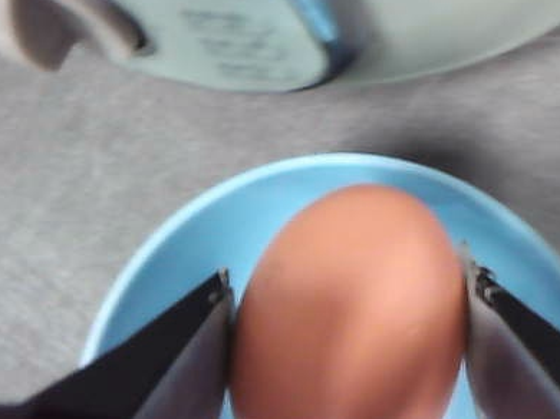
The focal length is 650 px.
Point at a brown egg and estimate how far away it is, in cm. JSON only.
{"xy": [352, 320], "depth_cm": 10.4}
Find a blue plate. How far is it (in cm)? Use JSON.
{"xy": [227, 227], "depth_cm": 16.0}
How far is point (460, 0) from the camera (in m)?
0.13
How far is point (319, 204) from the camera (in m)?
0.12
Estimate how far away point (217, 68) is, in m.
0.14
